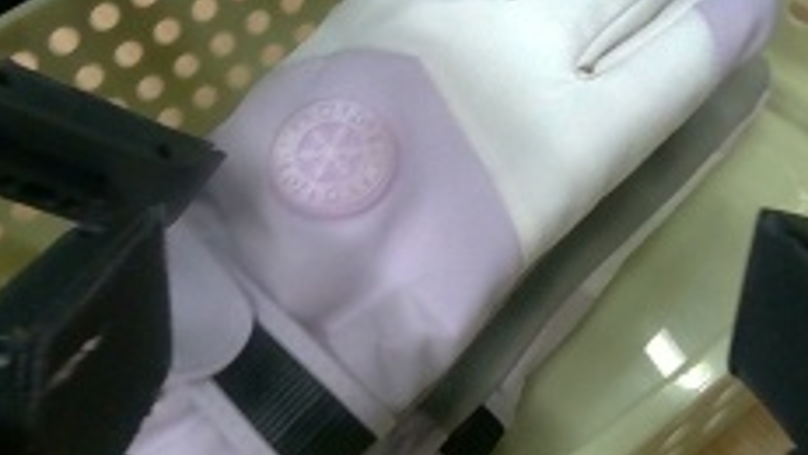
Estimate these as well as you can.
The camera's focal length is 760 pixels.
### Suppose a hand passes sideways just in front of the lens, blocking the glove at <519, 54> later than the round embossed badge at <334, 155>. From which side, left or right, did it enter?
Left

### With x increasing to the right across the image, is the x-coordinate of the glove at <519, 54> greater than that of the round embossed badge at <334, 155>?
Yes

